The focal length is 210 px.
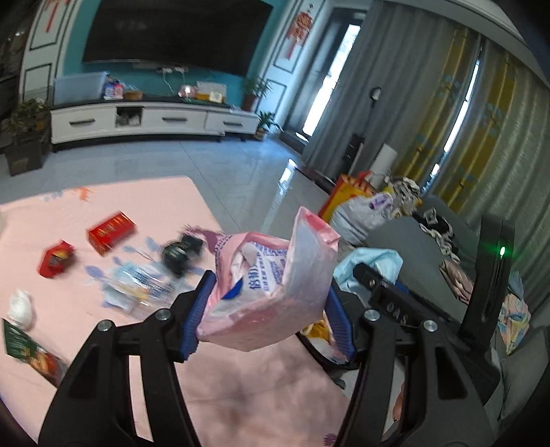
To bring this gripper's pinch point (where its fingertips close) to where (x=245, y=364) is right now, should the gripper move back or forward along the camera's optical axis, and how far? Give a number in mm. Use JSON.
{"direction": "forward", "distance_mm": 123}

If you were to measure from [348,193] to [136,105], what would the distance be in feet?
5.777

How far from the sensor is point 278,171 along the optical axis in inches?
77.02

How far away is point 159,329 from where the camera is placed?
6.3cm

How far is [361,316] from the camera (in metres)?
0.073

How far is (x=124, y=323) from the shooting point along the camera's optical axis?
227 mm

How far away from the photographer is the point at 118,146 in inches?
54.17

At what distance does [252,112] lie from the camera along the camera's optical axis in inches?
84.99

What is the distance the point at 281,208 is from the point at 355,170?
3.456ft

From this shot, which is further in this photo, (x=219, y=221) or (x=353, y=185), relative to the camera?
(x=353, y=185)

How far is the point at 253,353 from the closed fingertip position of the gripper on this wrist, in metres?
0.215

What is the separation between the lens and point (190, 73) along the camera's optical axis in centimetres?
157.7

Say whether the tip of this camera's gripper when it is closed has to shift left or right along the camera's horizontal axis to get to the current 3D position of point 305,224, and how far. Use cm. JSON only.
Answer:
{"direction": "right", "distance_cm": 1.9}

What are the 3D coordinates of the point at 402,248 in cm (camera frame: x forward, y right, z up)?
(75.3, 56.9, -11.0)

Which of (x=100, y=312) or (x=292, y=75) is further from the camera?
(x=292, y=75)

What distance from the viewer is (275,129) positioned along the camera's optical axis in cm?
266.3

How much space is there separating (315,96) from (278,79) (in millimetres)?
632

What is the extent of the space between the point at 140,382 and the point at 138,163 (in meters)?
1.494

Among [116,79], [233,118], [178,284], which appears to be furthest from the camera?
[233,118]

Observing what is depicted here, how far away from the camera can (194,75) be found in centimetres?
160.7

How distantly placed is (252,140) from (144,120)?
4.369 feet

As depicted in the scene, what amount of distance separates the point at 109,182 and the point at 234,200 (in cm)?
83.6

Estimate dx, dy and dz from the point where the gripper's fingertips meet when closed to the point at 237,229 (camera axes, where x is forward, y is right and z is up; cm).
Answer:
(99.3, -15.9, -0.4)

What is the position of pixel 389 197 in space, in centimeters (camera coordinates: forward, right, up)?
(111.9, 74.3, 14.9)

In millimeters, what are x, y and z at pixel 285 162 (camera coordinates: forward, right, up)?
(2215, 200, 635)

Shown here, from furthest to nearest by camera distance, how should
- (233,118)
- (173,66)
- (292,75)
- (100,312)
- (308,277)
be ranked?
(292,75) > (233,118) > (173,66) > (100,312) > (308,277)
